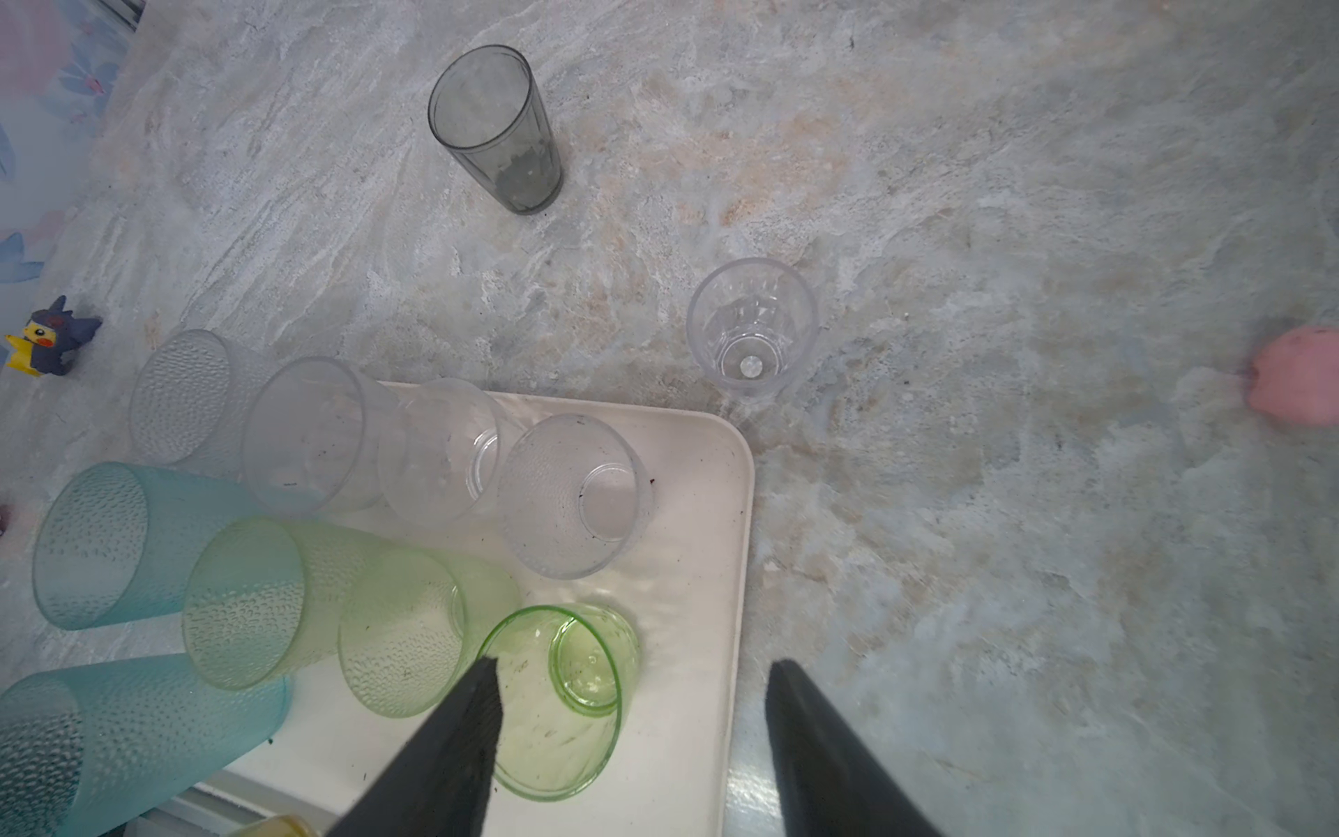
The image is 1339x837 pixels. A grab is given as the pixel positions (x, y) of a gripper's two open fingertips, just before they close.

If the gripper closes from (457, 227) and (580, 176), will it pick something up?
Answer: No

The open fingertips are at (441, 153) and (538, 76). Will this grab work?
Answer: Yes

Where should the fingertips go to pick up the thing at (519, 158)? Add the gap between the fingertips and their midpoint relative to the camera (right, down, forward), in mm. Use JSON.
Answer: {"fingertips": [[449, 174], [554, 93]], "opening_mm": 90, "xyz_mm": [-93, -185, 328]}

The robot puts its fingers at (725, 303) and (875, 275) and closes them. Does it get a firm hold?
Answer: No

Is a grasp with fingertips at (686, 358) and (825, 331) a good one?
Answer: Yes

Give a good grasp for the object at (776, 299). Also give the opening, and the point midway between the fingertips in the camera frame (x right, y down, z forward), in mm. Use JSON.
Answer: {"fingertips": [[681, 345], [828, 342]], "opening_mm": 90, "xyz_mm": [74, -43, 296]}

